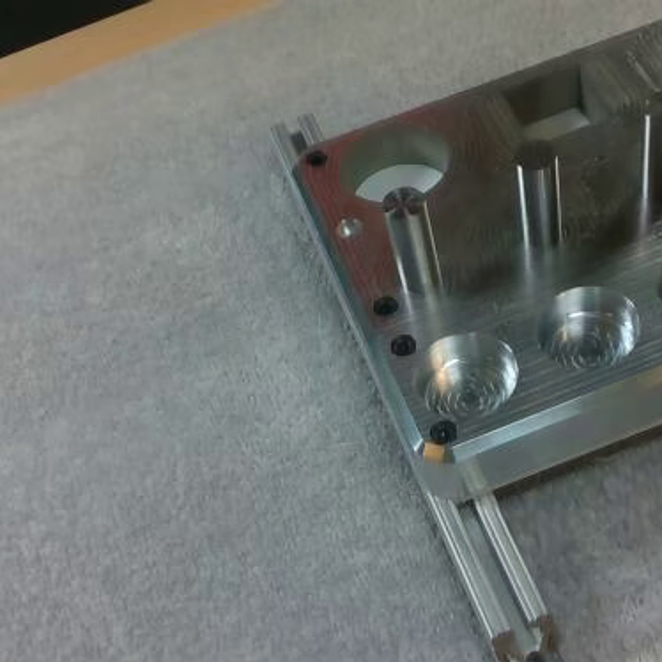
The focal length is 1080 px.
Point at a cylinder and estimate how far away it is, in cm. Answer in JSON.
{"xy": [404, 207], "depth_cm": 40.5}
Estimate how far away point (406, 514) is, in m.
0.451
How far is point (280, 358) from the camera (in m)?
0.502
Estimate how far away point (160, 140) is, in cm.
59.0
